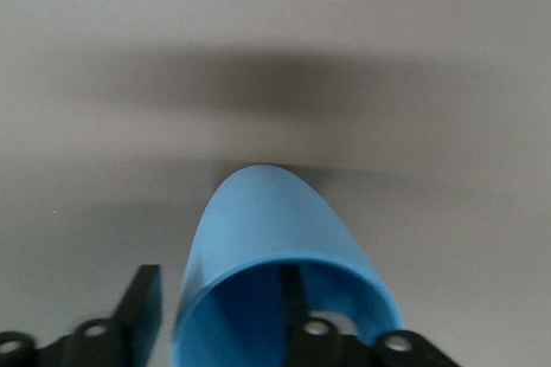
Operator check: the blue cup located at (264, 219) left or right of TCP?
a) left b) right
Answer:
b) right
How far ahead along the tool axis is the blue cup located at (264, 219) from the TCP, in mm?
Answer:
8 millimetres.
